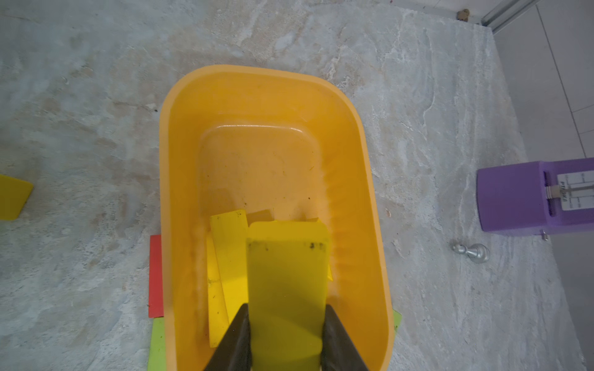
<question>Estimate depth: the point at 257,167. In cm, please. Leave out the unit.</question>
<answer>20.2</answer>
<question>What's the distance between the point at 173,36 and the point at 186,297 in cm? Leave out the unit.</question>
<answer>22.2</answer>
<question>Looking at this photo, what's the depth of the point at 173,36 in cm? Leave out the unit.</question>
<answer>20.1</answer>
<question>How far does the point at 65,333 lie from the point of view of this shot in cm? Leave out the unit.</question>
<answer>15.0</answer>
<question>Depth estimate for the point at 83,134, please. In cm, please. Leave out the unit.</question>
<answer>16.9</answer>
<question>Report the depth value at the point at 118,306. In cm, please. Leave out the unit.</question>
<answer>16.1</answer>
